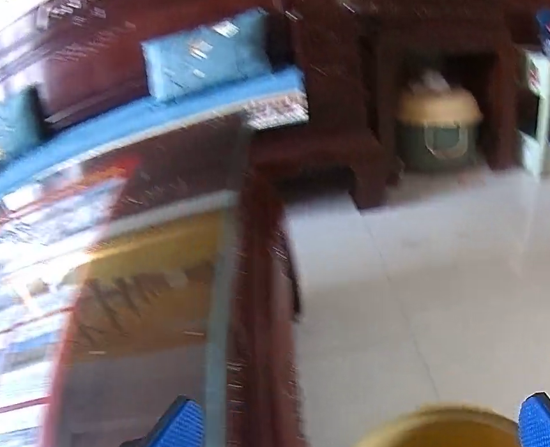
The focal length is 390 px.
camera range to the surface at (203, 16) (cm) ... 145.9
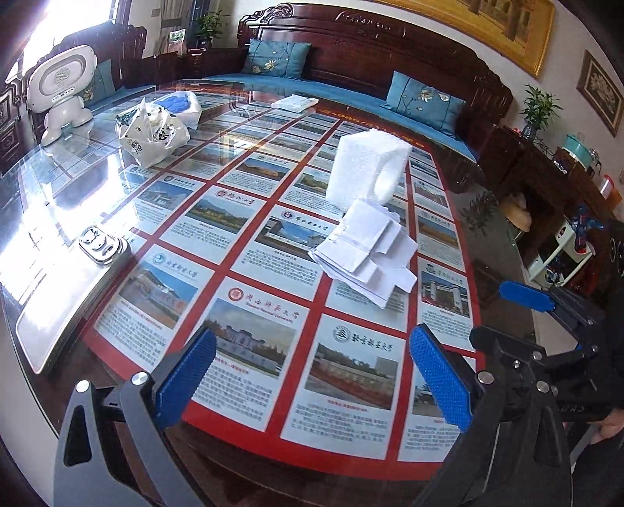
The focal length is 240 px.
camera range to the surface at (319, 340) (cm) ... 16.4
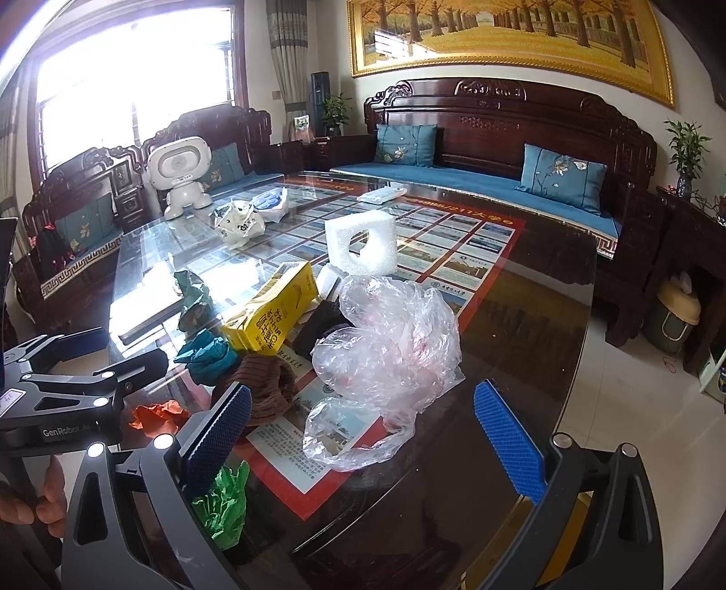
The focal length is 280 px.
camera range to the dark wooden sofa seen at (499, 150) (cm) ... 135.3
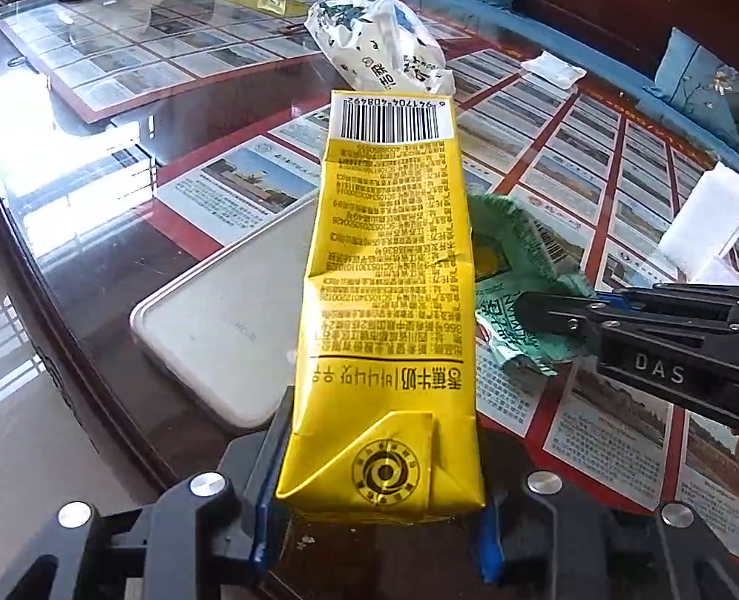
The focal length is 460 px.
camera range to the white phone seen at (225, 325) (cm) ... 17.4
